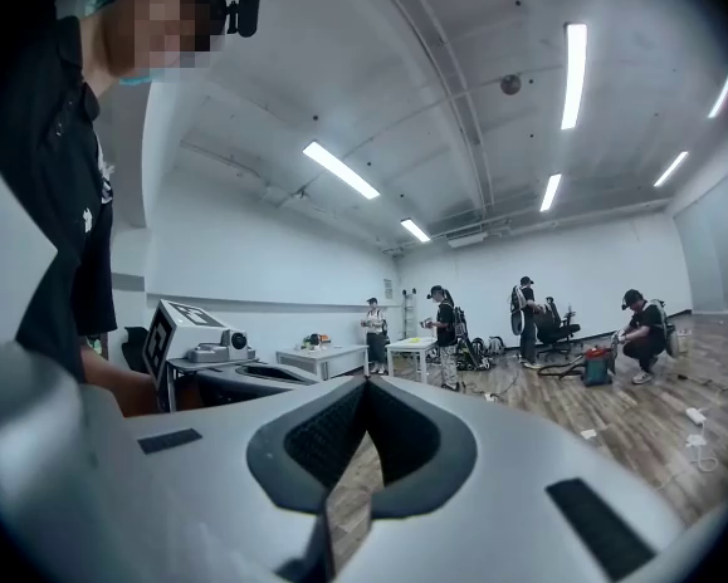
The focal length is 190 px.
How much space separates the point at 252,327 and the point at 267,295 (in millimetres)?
513

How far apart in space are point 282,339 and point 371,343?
1871 millimetres

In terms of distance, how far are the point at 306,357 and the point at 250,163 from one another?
9.004ft

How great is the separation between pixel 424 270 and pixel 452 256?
86.6 cm

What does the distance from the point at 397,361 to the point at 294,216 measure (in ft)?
13.312

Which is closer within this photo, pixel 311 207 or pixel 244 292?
pixel 244 292

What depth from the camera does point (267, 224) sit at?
272.1cm

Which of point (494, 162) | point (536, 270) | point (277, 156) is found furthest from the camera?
point (536, 270)

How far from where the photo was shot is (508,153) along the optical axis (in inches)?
88.04

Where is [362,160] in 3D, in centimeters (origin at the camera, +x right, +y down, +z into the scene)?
(-2.1, -191.8, 242.8)

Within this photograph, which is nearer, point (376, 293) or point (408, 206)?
point (408, 206)

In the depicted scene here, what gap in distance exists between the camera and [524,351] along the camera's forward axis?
2.764m

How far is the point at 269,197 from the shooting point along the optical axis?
264.8 centimetres

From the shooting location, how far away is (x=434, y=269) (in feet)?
16.584

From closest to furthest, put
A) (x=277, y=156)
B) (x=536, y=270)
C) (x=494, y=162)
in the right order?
(x=277, y=156)
(x=494, y=162)
(x=536, y=270)

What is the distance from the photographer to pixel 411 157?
2420 mm

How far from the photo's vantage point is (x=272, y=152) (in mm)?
2024

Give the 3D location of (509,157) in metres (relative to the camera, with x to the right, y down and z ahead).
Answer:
(2.485, -2.255, 2.310)

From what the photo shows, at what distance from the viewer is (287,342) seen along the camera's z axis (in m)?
2.901

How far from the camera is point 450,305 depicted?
8.274ft

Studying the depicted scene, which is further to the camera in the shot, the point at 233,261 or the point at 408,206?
the point at 408,206

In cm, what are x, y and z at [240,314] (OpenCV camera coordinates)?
(-172.7, 33.7, 239.3)

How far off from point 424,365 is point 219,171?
3.796 meters
